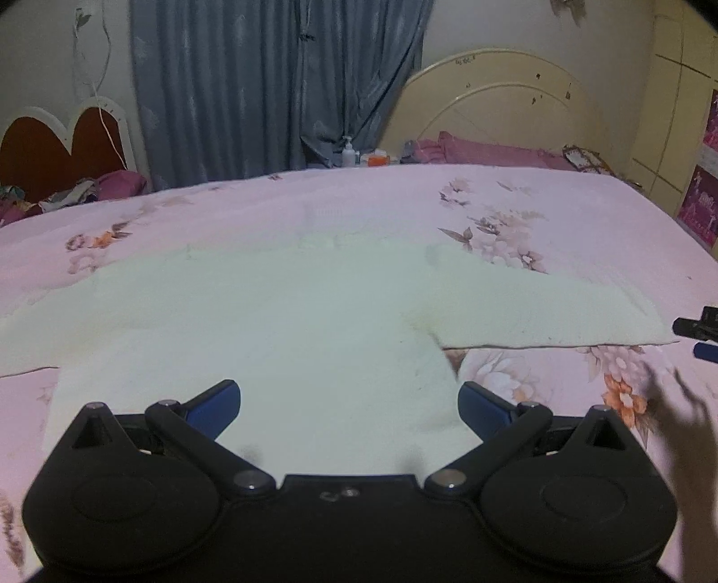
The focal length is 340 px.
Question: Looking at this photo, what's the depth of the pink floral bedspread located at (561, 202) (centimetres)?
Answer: 51.9 cm

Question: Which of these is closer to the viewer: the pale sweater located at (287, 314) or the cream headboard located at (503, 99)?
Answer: The pale sweater

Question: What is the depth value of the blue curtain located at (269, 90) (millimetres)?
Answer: 1197 mm

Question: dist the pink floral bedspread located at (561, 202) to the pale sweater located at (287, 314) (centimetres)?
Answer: 54.2 cm

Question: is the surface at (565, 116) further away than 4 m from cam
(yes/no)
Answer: No

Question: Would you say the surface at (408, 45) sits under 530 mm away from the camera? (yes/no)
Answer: No

